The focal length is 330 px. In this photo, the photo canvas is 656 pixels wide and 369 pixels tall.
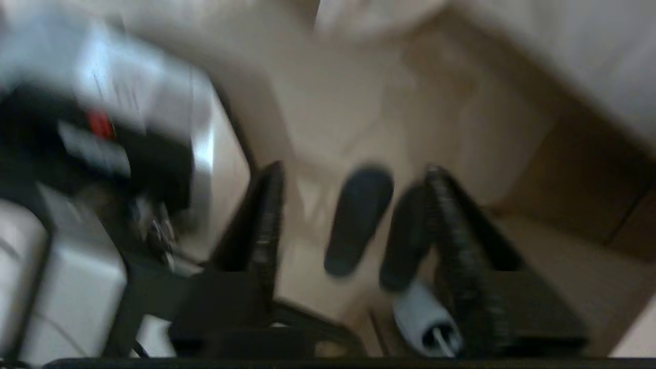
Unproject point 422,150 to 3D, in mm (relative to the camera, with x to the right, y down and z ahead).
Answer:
(193, -76, 692)

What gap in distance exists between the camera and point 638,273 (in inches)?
13.04

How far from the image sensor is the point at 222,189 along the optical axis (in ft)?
1.631

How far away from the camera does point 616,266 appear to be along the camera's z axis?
14.62 inches

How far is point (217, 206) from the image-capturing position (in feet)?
1.661

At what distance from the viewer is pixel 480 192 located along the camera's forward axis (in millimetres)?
794

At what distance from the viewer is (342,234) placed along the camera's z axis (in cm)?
76.4

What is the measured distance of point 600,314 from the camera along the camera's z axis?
337 mm

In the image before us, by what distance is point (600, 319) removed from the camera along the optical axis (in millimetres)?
333

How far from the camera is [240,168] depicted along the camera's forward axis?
0.497 meters

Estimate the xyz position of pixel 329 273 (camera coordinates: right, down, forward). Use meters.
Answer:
(-0.002, 0.211, 0.797)
